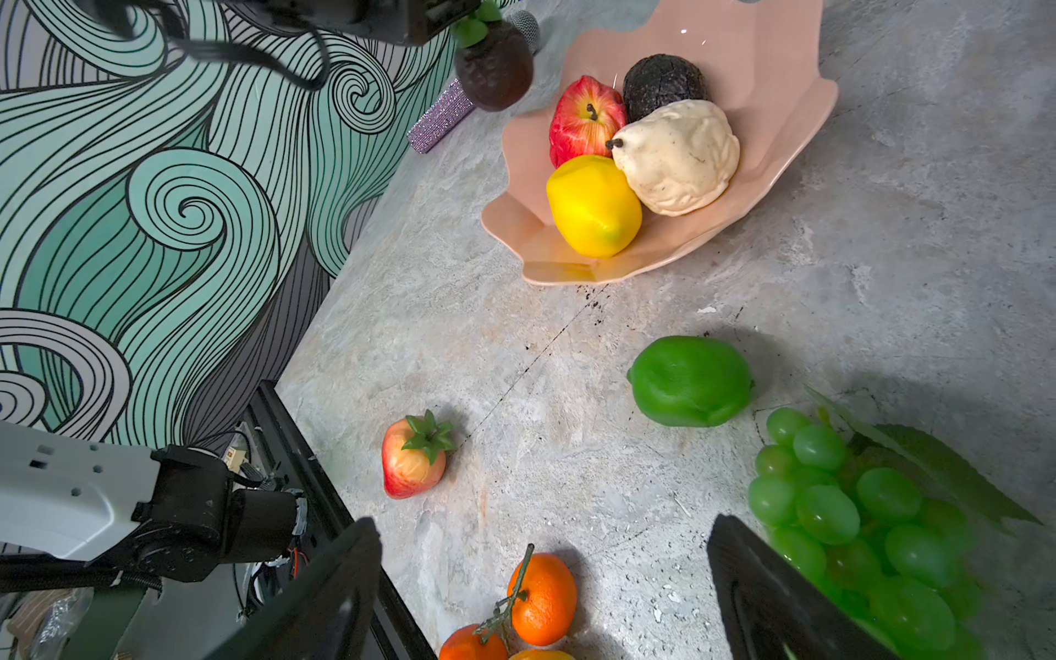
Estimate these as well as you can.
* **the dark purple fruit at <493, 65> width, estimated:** 5.8 centimeters.
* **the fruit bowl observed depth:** 26.1 centimeters.
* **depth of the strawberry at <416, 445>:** 29.4 centimeters.
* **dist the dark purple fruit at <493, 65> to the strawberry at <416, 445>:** 27.9 centimeters.
